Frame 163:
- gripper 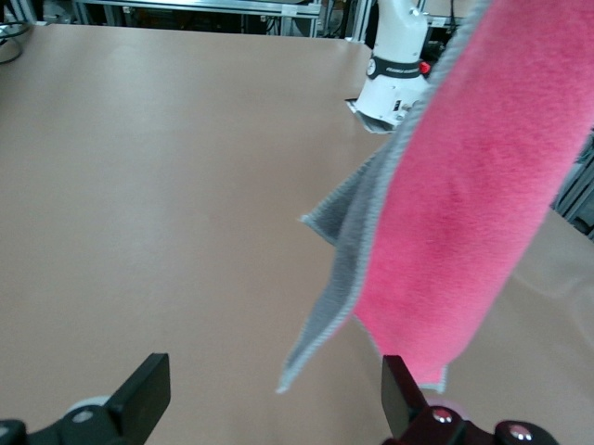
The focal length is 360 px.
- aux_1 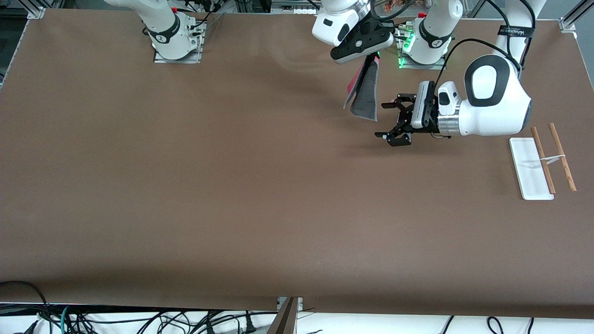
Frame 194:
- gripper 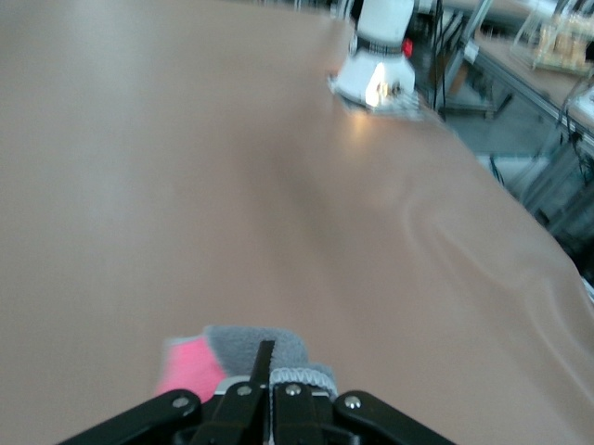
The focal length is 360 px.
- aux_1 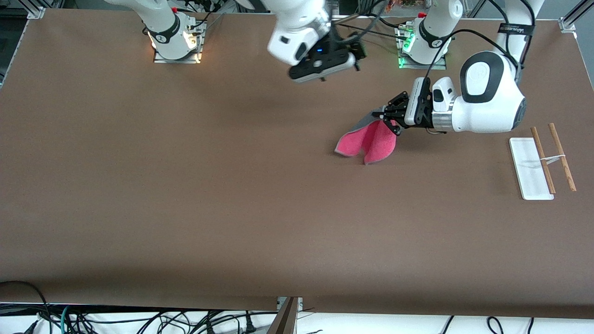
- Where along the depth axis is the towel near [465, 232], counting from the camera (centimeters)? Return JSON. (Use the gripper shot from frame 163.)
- {"value_cm": 19.2}
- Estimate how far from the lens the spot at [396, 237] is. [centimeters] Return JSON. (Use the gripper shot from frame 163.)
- {"value_cm": 21.3}
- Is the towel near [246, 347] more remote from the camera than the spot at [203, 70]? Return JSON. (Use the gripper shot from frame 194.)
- {"value": false}
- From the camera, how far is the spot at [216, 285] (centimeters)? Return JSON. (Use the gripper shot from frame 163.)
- {"value_cm": 48.3}
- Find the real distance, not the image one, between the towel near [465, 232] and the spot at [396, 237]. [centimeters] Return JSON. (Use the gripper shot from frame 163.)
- {"value_cm": 3.8}
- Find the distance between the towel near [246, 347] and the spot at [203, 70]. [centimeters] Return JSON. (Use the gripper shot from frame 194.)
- {"value_cm": 78.3}
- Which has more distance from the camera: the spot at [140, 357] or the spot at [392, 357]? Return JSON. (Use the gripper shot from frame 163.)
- {"value": "spot at [140, 357]"}
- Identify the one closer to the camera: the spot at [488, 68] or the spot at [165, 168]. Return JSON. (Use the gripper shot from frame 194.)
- {"value": "spot at [165, 168]"}
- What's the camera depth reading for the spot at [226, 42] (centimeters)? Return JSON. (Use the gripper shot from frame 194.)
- {"value_cm": 95.1}
